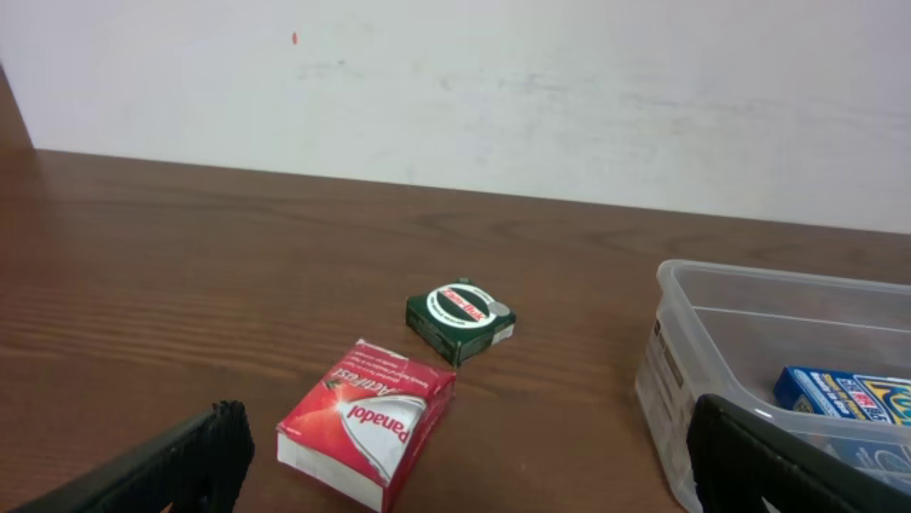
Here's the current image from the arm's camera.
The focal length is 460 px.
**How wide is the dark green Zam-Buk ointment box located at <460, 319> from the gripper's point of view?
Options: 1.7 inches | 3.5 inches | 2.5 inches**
2.5 inches

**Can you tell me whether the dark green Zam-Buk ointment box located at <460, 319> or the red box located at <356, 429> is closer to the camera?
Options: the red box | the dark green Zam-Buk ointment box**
the red box

